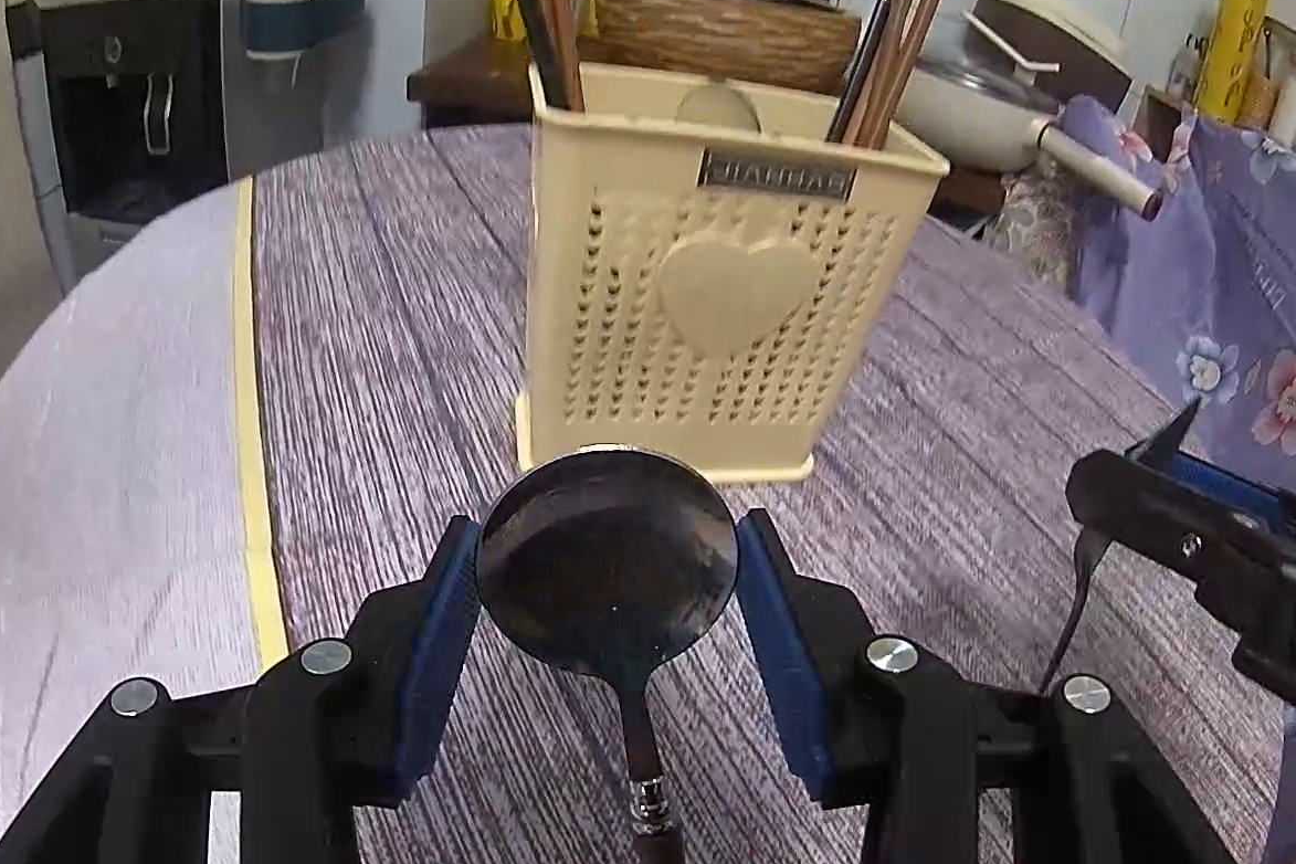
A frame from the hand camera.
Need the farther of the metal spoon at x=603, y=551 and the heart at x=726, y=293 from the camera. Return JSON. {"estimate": "heart"}
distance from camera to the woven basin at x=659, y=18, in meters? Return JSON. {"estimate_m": 0.758}
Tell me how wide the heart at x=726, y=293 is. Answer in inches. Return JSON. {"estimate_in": 1.9}
